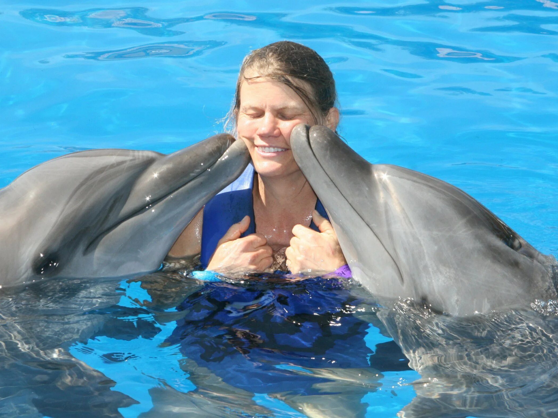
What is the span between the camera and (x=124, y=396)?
13.4 ft

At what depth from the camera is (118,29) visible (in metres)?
11.4

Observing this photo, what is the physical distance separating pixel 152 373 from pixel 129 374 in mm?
172

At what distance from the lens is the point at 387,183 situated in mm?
3951

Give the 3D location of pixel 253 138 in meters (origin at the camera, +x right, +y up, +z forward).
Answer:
(-0.17, 0.46, 4.89)

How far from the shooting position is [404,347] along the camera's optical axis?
417 centimetres

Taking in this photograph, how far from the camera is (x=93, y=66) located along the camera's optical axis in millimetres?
10405

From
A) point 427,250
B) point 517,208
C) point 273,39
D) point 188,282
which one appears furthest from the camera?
point 273,39

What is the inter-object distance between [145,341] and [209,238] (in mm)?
822

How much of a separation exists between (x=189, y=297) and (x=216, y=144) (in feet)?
3.21

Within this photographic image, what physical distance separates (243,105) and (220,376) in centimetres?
181

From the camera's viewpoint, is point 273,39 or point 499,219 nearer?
point 499,219

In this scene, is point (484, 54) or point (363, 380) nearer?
point (363, 380)

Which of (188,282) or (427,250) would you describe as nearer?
(427,250)

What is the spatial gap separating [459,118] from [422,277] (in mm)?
5803

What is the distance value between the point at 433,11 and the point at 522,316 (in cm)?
894

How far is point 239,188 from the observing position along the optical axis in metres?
5.23

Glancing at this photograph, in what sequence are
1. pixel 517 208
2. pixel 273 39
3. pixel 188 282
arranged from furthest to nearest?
1. pixel 273 39
2. pixel 517 208
3. pixel 188 282

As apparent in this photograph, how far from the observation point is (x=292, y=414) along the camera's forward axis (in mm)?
4135

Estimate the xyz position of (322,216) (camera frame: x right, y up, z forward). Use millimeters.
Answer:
(288, -50, 5014)

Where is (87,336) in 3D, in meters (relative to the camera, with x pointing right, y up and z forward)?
(-1.14, -0.76, 4.42)

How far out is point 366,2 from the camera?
1232cm

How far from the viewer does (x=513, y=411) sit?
12.6 ft
